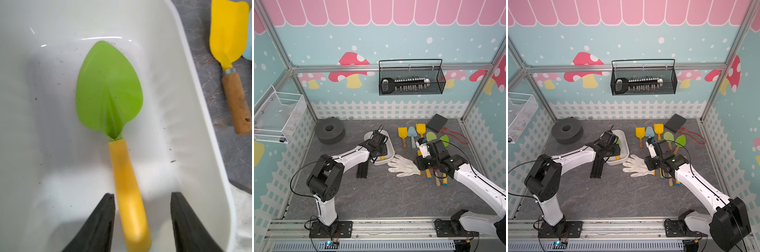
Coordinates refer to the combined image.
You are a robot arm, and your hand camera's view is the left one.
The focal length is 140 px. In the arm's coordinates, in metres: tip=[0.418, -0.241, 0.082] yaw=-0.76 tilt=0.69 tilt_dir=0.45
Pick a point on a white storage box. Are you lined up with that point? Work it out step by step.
White storage box: at (173, 109)
Spot straight below the gripper: (129, 186)
Gap right in the picture ≈ 0.047 m
Gap up in the picture ≈ 0.072 m
Picture right, in the arm's axes = (cos(yaw), sin(yaw)) = (cos(-0.76), sin(-0.76)) = (0.725, -0.689)
Picture up, in the arm's axes = (-sin(yaw), cos(yaw)) = (0.689, 0.725)
Move = gap right × picture right + gap up × picture up = 0.047 × (0.725, -0.689) + 0.072 × (0.689, 0.725) = (0.084, 0.020) m
Goal = tip + move = (0.418, -0.241) + (0.084, 0.020) = (0.502, -0.221) m
Distance to move = √(0.084² + 0.020²) = 0.086 m
Lined up (within 0.02 m)? 0.086 ≥ 0.02, so no
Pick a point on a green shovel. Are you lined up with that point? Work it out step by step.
Green shovel: at (110, 87)
Spot straight below the gripper: (129, 186)
Gap right in the picture ≈ -0.020 m
Gap up in the picture ≈ 0.088 m
Picture right, in the arm's axes = (cos(yaw), sin(yaw)) = (cos(-0.76), sin(-0.76)) = (0.725, -0.689)
Picture up, in the arm's axes = (-sin(yaw), cos(yaw)) = (0.689, 0.725)
Move = gap right × picture right + gap up × picture up = -0.020 × (0.725, -0.689) + 0.088 × (0.689, 0.725) = (0.046, 0.078) m
Goal = tip + move = (0.418, -0.241) + (0.046, 0.078) = (0.464, -0.163) m
Distance to move = √(0.046² + 0.078²) = 0.091 m
Lined up (within 0.02 m)? 0.091 ≥ 0.02, so no
